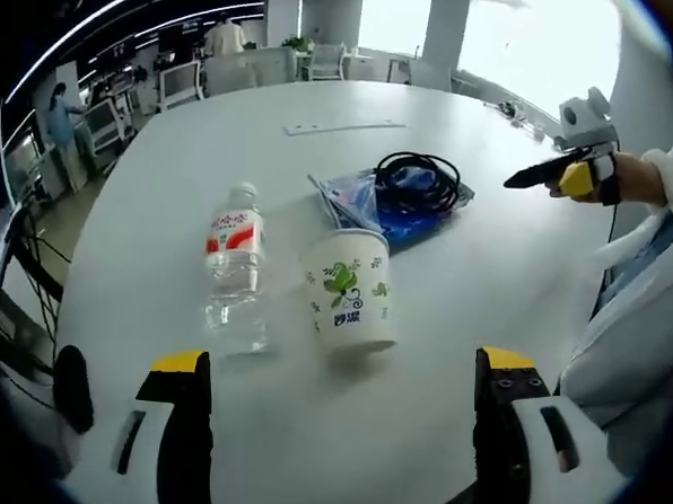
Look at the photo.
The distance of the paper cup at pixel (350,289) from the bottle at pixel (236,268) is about 8.7 centimetres.
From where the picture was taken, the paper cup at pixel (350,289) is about 15.4 centimetres away.
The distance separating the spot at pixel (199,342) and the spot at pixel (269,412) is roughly 8.6 centimetres.
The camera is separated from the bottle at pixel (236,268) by 16.9 centimetres.
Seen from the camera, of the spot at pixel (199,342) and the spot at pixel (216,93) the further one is the spot at pixel (216,93).
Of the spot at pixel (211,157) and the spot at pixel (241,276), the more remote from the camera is the spot at pixel (211,157).
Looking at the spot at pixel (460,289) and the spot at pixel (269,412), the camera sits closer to the spot at pixel (269,412).
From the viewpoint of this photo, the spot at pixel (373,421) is 14.5 centimetres away.
